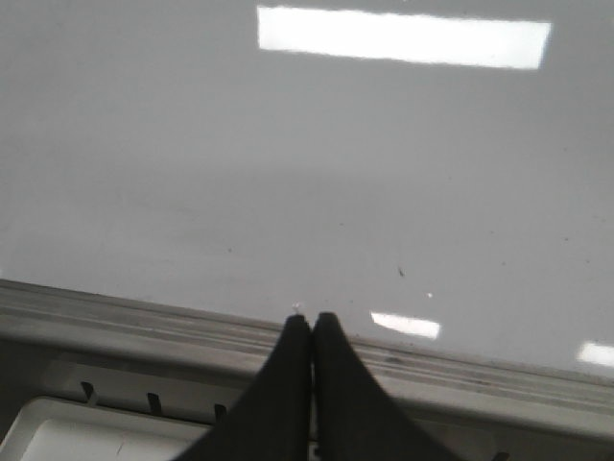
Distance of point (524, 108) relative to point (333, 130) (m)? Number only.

0.069

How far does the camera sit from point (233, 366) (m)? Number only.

0.164

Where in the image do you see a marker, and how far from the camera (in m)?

no marker visible

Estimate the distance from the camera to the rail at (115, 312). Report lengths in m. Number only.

0.171

